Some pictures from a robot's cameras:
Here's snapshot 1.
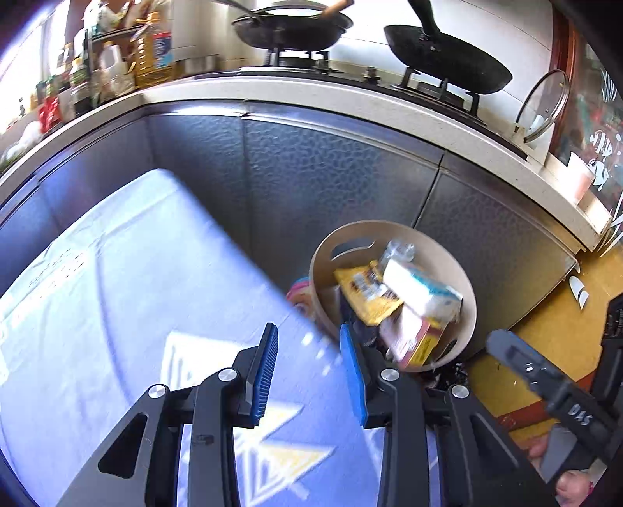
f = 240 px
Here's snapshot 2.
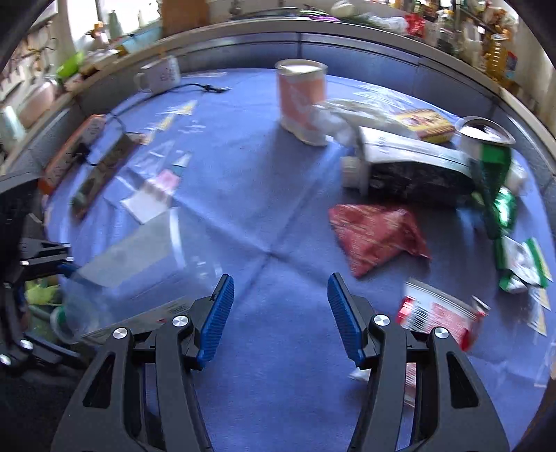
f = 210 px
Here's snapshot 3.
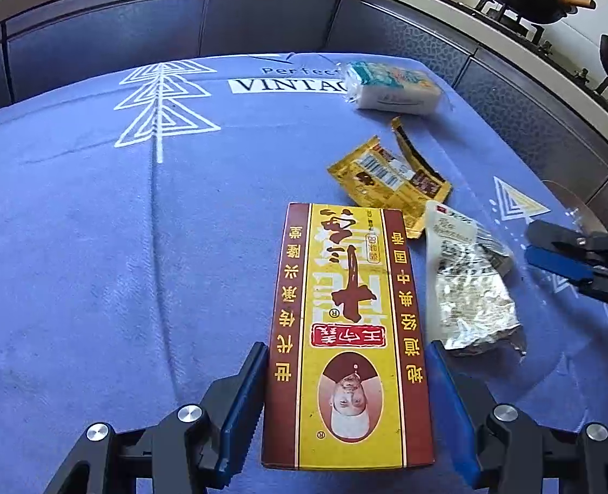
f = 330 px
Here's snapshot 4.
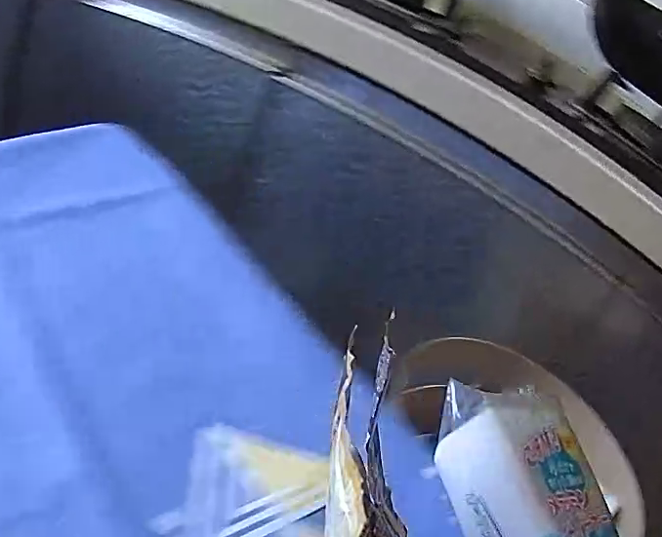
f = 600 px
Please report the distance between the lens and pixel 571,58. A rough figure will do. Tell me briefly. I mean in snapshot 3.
Measured from the camera, pixel 571,58 is 26 inches away.
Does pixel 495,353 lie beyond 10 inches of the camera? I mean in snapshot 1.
No.
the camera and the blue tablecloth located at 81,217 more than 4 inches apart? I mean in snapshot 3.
Yes.
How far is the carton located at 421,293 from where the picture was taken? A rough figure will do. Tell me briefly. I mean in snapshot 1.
The carton located at 421,293 sits 9 inches from the camera.
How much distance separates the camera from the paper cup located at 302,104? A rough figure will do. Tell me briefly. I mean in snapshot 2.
Along the camera's viewing axis, the paper cup located at 302,104 is 7 inches out.
